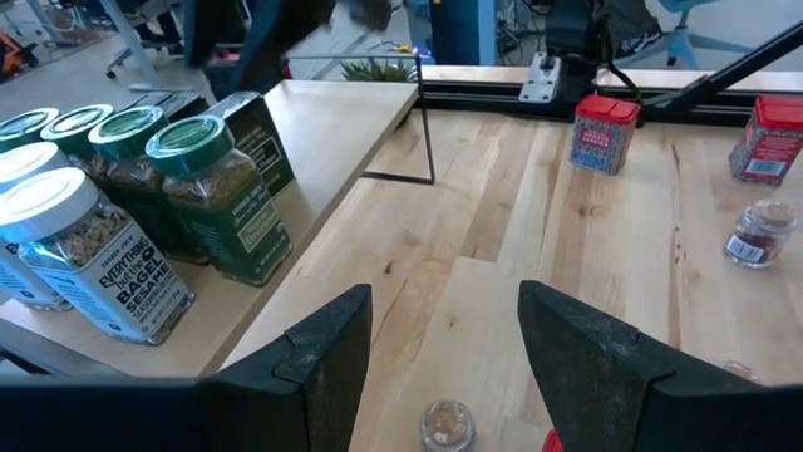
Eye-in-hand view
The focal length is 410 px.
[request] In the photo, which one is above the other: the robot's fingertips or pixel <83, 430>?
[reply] The robot's fingertips appear above pixel <83, 430> in the photo.
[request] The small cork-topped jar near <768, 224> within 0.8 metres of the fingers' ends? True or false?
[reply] true
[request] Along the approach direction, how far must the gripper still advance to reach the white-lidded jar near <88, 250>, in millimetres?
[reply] Close to 92 millimetres.
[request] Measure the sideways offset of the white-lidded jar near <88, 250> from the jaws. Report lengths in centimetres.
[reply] 17.1 centimetres to the left to line up with the white-lidded jar near <88, 250>.
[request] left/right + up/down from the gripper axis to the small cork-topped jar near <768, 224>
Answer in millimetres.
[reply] To center the small cork-topped jar near <768, 224> on the tool axis, the gripper moves 323 millimetres to the right and 65 millimetres down.
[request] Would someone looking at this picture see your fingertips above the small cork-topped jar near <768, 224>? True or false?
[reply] False.
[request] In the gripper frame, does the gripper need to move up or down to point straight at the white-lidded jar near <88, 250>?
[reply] In the gripper's frame, pointing straight at the white-lidded jar near <88, 250> requires the gripper to move down.
